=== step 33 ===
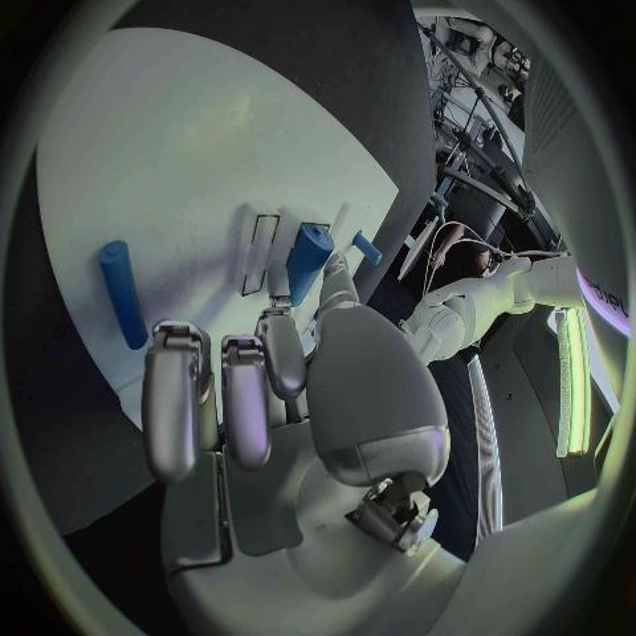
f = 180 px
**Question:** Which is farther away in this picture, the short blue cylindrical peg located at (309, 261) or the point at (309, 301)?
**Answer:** The point at (309, 301)

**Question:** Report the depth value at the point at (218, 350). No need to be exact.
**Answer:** 16 cm

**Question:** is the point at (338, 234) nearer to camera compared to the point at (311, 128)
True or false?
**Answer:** False

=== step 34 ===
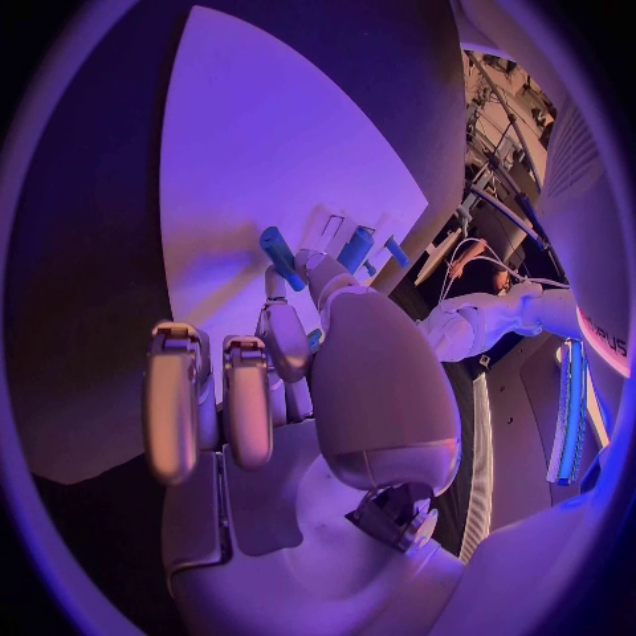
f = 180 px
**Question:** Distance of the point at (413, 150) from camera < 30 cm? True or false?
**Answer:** True

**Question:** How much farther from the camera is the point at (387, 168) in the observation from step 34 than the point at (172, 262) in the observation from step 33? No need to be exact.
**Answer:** 6 cm

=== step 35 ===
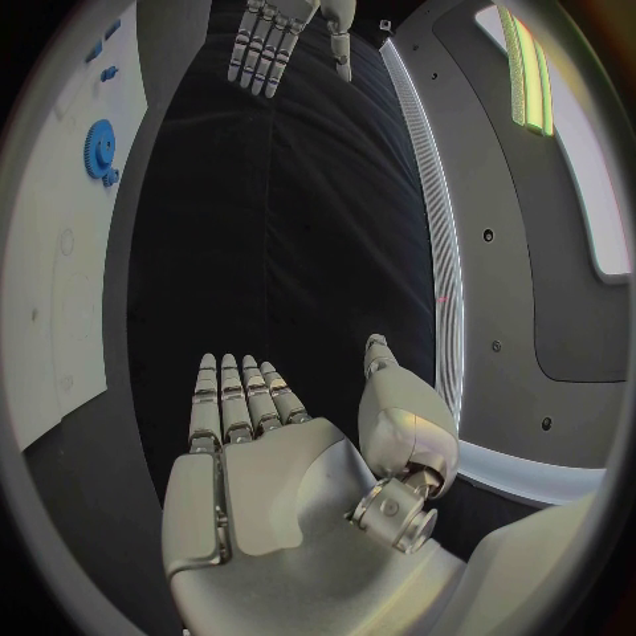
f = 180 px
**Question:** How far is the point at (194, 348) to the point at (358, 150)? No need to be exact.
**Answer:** 112 cm

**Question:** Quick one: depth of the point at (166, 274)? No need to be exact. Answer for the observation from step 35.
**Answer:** 41 cm

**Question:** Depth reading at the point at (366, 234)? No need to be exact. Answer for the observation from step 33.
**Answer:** 27 cm

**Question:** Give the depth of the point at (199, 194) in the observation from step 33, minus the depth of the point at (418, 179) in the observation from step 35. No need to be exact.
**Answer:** -115 cm

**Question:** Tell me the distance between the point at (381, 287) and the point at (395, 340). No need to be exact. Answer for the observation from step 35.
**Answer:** 26 cm

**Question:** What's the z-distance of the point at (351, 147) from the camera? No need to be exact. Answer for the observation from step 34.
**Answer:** 11 cm

